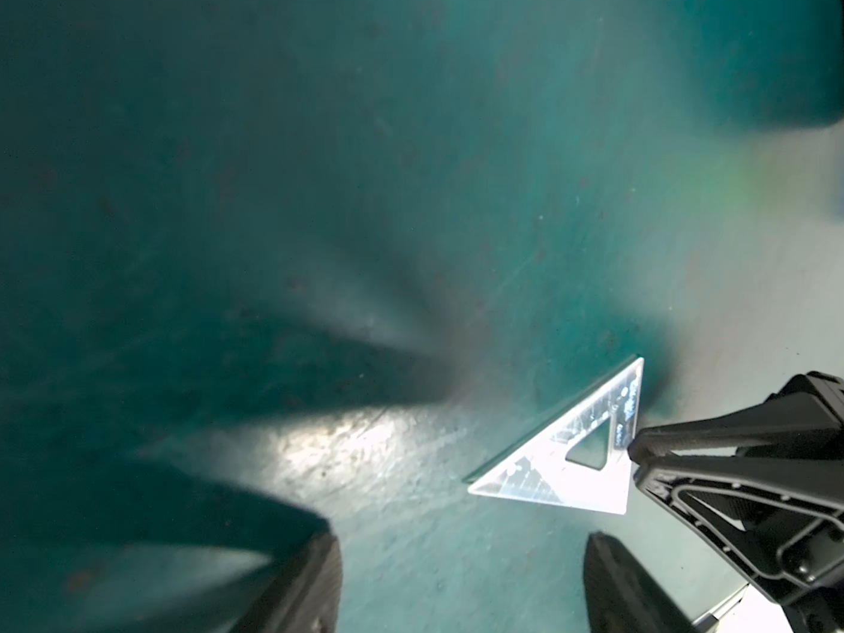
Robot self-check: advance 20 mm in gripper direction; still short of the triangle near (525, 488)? Yes.
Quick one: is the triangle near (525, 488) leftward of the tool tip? No.
